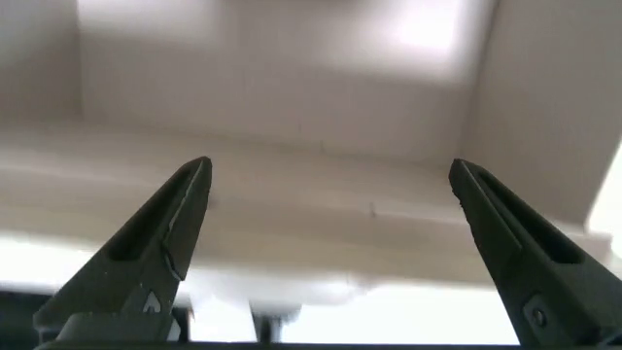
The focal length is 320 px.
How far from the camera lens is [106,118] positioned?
276mm

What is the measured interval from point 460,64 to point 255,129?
187 millimetres

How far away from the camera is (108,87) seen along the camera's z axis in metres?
0.270

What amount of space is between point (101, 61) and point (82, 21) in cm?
3.2

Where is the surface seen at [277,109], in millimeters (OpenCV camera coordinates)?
(-29, -57, 281)

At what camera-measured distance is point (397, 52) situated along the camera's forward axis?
0.270m

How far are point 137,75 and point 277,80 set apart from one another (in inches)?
4.66

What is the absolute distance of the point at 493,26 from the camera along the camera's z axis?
0.850ft

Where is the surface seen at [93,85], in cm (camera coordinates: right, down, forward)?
(-18.5, -7.6, 26.9)

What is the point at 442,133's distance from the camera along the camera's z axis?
0.291 m

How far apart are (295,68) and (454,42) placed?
0.136 meters

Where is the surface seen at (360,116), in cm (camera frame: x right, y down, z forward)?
(4.4, -5.2, 28.5)

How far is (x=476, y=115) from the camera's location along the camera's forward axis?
0.276 m

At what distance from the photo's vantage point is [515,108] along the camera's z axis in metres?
0.228

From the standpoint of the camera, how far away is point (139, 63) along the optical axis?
265mm

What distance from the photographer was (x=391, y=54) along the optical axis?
0.270 m

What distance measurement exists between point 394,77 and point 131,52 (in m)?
0.222

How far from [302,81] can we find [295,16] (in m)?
0.052
